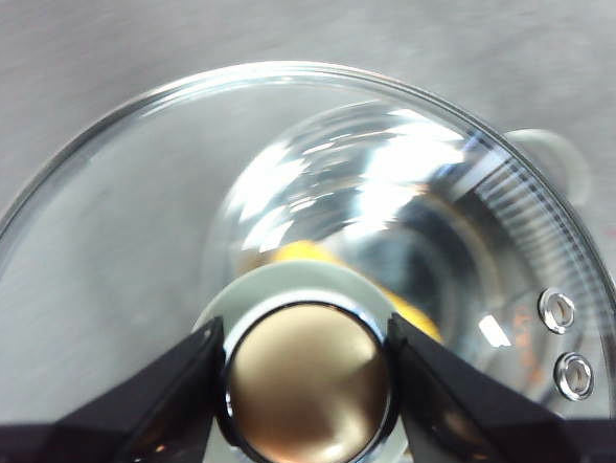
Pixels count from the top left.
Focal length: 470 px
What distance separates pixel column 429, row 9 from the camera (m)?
The camera is 0.532 m from pixel column 429, row 9.

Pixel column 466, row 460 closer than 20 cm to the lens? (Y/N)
Y.

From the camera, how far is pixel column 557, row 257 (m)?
Pixel column 557, row 257 sits about 0.187 m away.

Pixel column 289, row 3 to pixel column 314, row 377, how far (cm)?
Best guess: 49.5 cm.

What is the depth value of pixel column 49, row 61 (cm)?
46.9 cm from the camera.

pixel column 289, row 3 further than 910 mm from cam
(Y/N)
N.

